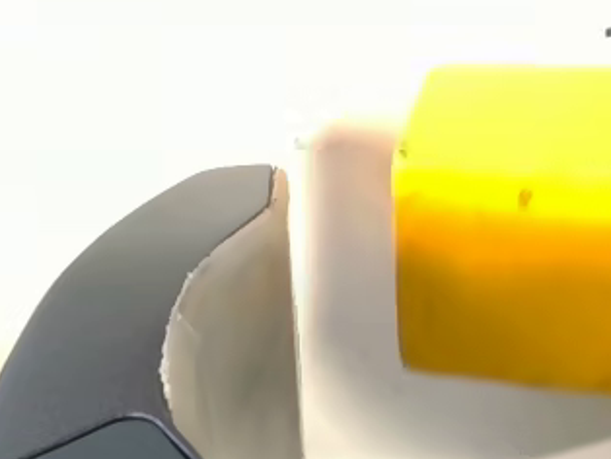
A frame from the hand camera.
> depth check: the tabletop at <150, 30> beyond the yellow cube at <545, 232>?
Yes.
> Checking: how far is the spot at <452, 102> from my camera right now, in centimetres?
The spot at <452, 102> sits about 12.1 centimetres away.
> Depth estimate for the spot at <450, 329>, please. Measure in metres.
The depth is 0.116 metres.
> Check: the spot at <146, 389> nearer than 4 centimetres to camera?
No.
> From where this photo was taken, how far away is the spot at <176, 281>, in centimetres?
It's 8.9 centimetres away.
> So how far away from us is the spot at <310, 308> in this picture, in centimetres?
17.9 centimetres.
